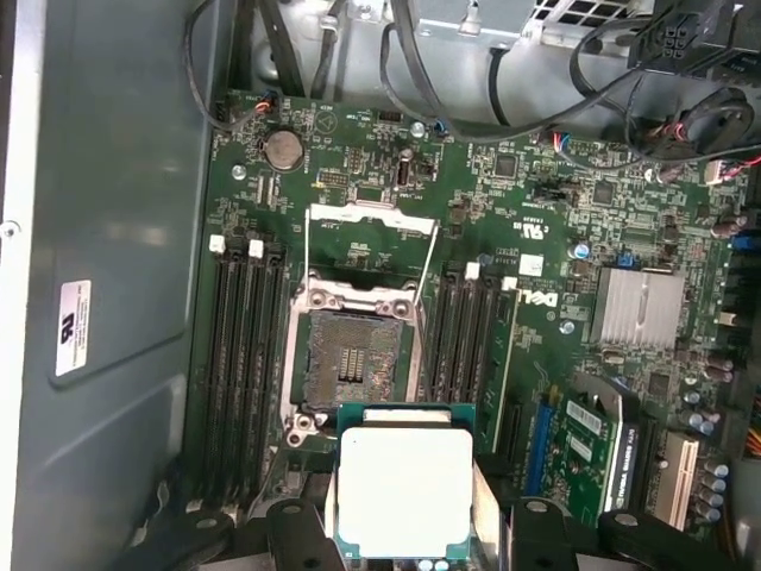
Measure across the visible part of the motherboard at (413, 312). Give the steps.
True span ≈ 31.5 cm
Opposite edges: (197, 295), (735, 339)
Span in pixels = √((735 − 197)² + (339 − 295)²) = 540 px
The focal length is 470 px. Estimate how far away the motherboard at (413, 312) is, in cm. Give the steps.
Depth = focal length × true span ÷ span in pixels = 470 × 31.5 ÷ 540 = 27.4 cm
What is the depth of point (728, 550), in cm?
28.5
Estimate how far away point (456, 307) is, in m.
0.27
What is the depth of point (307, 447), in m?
0.28
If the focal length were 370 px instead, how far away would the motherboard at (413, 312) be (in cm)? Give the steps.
Depth = focal length × true span ÷ span in pixels = 370 × 31.5 ÷ 540 = 21.6 cm
